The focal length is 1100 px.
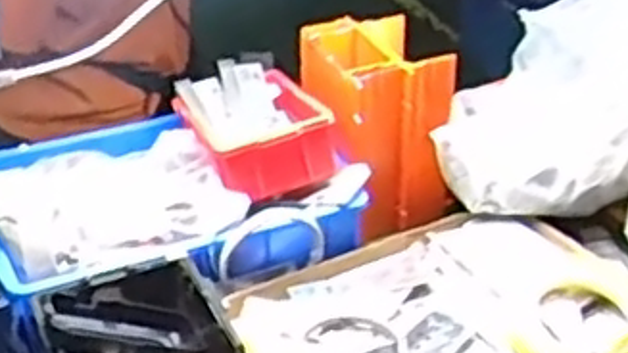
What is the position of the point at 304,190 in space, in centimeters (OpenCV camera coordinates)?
(-0.8, 1.2, 89.8)

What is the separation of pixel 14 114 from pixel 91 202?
72.2cm

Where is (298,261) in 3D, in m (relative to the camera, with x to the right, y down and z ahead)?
(-0.012, 0.068, 0.866)

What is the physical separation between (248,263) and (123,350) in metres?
0.15

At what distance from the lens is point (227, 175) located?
85.5 centimetres

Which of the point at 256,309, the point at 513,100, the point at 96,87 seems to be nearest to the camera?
the point at 256,309

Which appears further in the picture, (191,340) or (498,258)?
(498,258)

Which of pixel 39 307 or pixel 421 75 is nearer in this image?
pixel 39 307

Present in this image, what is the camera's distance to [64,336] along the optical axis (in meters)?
0.73

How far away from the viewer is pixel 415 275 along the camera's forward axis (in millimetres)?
887

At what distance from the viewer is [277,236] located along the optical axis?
849 millimetres

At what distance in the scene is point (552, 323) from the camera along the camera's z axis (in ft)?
2.63

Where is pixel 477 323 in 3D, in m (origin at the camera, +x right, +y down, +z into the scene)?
(0.122, 0.109, 0.809)

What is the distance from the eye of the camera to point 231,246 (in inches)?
32.49

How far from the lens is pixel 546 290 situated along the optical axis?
825 millimetres

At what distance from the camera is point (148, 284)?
805 mm

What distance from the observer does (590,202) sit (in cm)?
90.3

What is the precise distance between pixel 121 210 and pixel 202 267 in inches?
3.13

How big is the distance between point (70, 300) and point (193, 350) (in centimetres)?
9.1

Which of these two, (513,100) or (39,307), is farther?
(513,100)

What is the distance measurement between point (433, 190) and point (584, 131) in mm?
145

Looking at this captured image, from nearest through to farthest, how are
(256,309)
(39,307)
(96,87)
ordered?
1. (39,307)
2. (256,309)
3. (96,87)

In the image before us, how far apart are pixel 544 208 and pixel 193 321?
0.31 m
